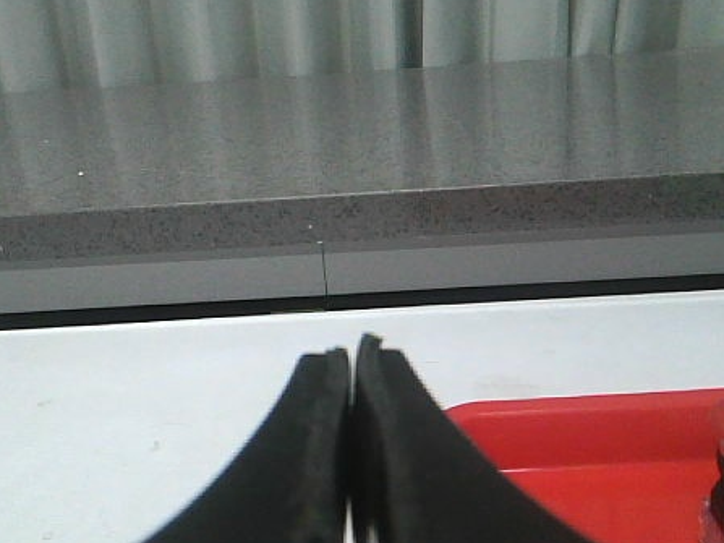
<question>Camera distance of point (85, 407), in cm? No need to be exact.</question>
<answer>54 cm or so.</answer>
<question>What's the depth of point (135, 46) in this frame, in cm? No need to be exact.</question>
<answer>Approximately 112 cm.</answer>
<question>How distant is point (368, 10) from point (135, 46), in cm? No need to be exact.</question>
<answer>I get 34 cm.</answer>
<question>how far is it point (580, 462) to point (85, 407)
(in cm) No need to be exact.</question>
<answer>Just about 32 cm.</answer>
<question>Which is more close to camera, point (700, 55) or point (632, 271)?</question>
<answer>Point (632, 271), it seems.</answer>
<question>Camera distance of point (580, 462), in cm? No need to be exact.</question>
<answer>Around 45 cm.</answer>
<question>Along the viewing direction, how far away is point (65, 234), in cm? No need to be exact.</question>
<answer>Close to 63 cm.</answer>
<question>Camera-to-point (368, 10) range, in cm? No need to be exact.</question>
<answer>It's 109 cm away.</answer>
